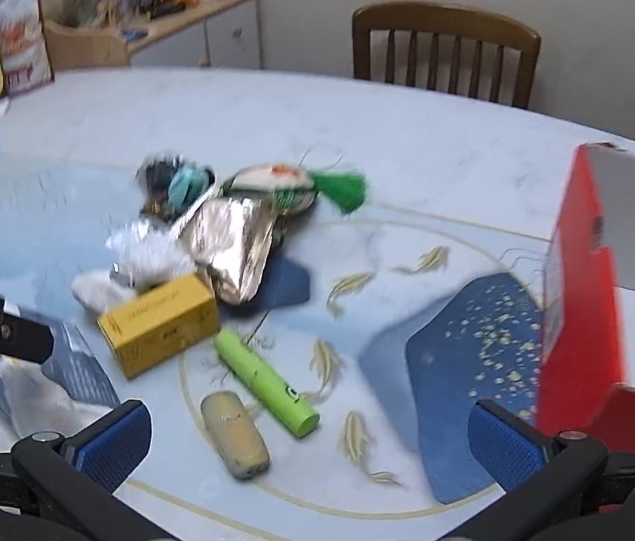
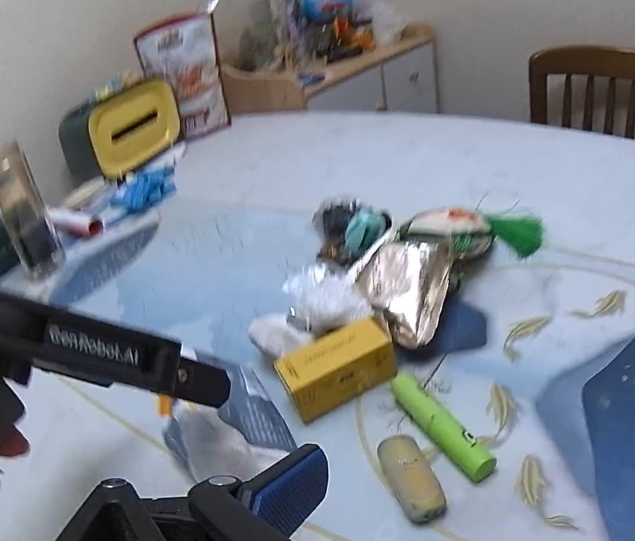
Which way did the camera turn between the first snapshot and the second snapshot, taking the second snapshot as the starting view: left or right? right
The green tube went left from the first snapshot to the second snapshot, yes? no
